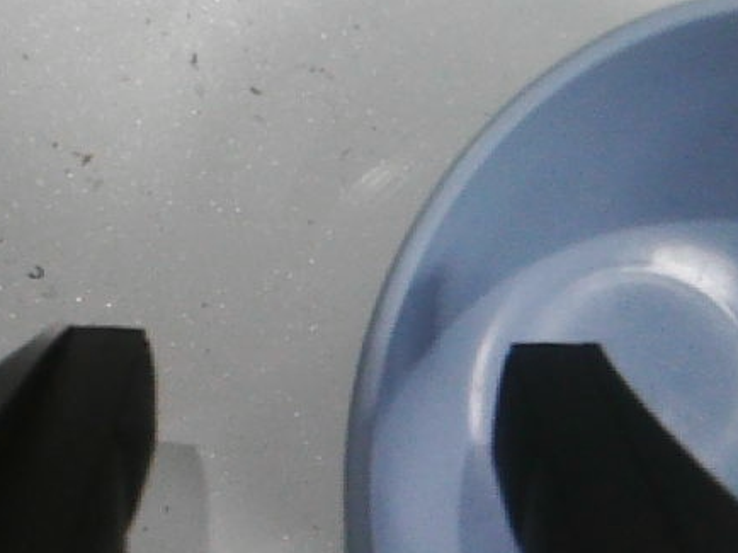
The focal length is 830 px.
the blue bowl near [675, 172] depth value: 16cm
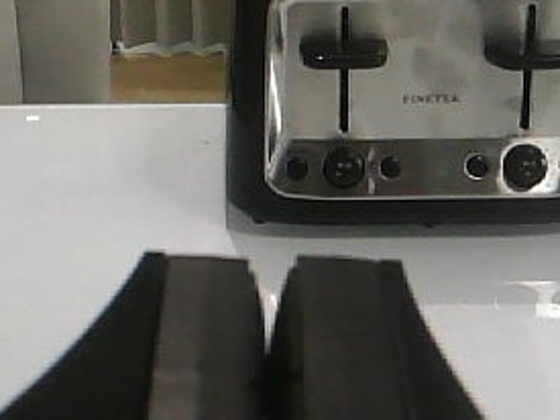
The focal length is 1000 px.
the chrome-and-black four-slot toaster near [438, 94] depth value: 63cm
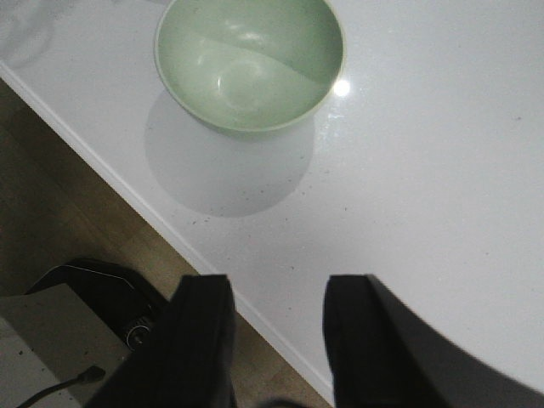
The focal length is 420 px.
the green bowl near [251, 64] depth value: 35cm
